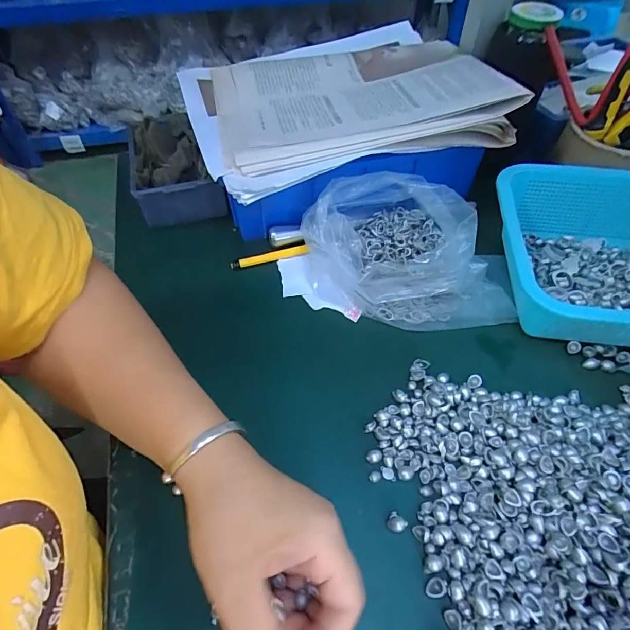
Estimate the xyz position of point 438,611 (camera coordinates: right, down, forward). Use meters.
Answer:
(0.075, 0.181, 0.249)

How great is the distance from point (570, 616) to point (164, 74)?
8.243ft

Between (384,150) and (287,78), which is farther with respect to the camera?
(287,78)

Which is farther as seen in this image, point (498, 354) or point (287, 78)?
point (287, 78)

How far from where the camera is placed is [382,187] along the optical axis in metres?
0.405

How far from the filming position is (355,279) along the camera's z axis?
15.19 inches

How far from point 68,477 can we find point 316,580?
0.132m

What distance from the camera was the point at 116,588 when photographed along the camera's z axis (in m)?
0.258

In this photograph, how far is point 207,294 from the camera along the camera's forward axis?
0.402 m

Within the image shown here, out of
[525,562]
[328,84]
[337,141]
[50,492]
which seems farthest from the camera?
[328,84]

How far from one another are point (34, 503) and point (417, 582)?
0.222 metres

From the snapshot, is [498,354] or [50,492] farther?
[498,354]

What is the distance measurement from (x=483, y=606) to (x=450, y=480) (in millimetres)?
75

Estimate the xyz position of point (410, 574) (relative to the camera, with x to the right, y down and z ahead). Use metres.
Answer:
(0.061, 0.166, 0.263)

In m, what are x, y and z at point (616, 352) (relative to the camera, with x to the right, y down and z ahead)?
(0.262, 0.032, 0.357)

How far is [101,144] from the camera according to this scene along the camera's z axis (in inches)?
78.36

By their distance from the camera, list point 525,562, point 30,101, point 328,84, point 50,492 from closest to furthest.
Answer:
point 50,492
point 525,562
point 328,84
point 30,101

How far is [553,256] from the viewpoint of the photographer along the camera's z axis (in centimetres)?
42.0

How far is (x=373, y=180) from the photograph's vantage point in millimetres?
395

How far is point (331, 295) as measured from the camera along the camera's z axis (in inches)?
15.67

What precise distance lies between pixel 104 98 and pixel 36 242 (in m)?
2.361

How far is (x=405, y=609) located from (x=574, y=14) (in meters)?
1.910

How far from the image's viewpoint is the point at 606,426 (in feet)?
1.017
